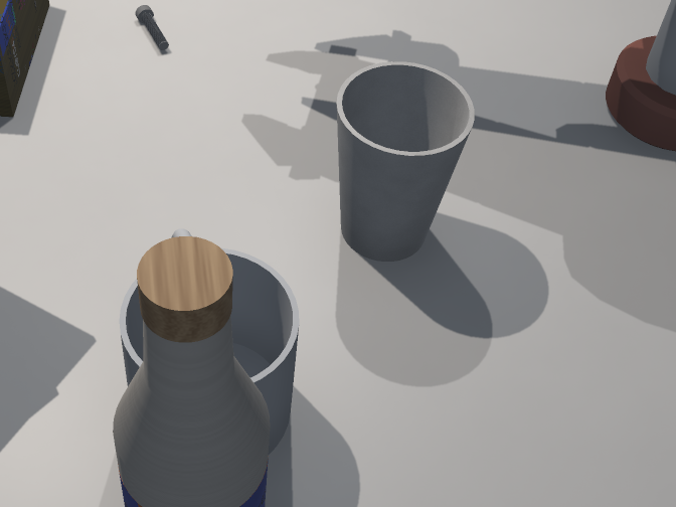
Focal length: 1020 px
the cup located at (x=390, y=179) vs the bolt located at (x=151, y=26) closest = The cup.
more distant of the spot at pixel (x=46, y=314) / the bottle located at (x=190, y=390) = The spot at pixel (x=46, y=314).
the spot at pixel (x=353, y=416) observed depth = 558 millimeters.
